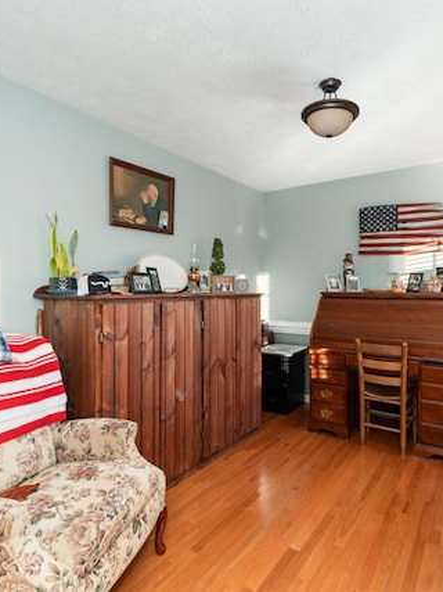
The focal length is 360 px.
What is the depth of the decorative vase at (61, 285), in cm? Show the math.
Opposite edges: (48, 285), (77, 285)
Real size ≈ 17.4 cm
Size in pixels = 77 - 48 = 29 px
Depth = focal length × real size / size in pixels = 360 × 17.4 / 29 = 216.0 cm
